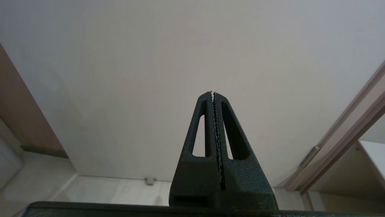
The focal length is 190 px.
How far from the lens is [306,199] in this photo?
87.6 centimetres

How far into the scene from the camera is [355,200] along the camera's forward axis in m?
0.83

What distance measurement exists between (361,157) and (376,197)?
1.132ft

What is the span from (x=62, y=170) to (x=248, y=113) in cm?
88.9

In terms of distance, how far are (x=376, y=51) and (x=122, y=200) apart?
956mm

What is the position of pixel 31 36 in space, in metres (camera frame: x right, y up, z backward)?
(-0.389, 0.175, -0.466)

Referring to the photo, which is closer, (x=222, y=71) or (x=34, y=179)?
(x=222, y=71)

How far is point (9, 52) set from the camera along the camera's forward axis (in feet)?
1.64

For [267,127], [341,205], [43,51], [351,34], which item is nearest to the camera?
[351,34]

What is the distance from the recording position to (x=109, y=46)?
18.33 inches

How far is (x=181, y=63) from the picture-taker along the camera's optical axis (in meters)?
0.48

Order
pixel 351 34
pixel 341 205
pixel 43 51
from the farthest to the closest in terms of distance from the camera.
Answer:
1. pixel 341 205
2. pixel 43 51
3. pixel 351 34

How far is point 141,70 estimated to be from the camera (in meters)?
0.51

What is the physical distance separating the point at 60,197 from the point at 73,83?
58.1 centimetres

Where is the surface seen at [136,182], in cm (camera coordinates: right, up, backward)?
(-25.1, -32.8, -86.9)

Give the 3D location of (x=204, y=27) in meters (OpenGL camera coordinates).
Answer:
(0.025, 0.177, -0.420)

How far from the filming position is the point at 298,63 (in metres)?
0.46

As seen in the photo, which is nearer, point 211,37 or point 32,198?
point 211,37

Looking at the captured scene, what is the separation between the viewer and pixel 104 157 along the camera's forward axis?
800 millimetres

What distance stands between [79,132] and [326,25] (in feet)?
2.62

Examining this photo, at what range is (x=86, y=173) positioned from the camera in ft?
2.96

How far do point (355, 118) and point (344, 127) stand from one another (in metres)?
0.04

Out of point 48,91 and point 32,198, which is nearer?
point 48,91
